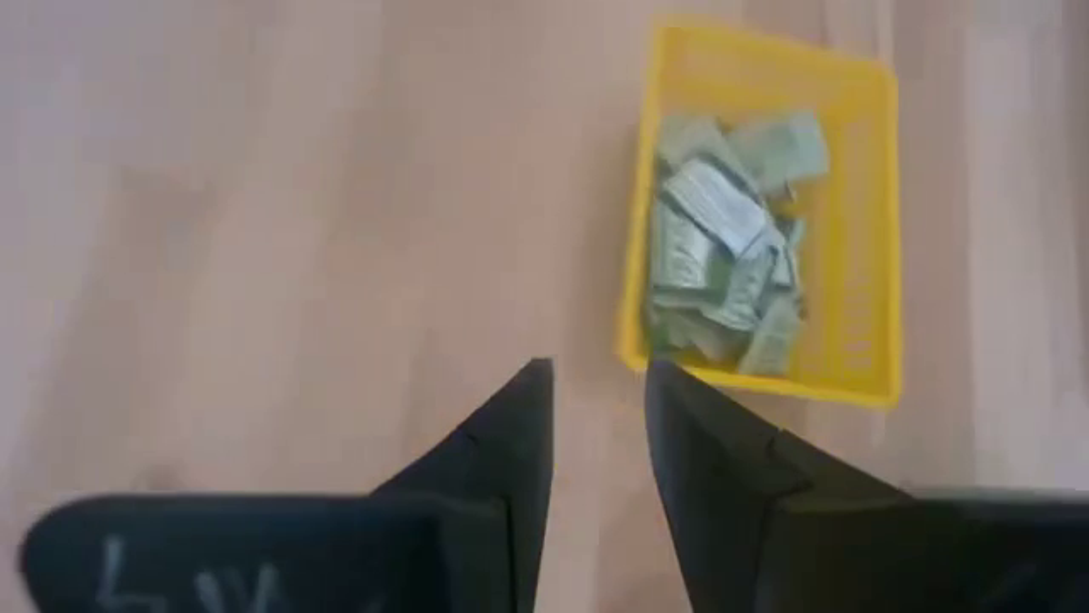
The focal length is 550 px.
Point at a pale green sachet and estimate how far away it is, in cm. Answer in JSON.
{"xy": [780, 147], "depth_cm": 26.1}
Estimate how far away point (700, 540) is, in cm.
7.7
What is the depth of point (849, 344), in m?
0.234
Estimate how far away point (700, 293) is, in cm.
23.4
